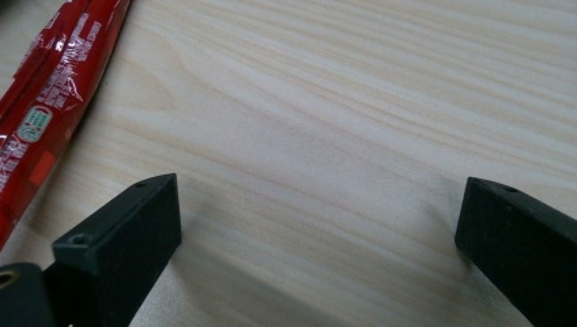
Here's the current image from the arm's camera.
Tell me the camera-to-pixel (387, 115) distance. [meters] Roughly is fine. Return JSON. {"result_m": 0.12}
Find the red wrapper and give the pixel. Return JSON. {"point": [52, 108]}
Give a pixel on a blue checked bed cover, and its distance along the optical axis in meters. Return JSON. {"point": null, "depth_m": null}
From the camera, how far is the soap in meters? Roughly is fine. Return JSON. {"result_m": null}
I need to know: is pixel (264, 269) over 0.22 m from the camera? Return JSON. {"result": false}
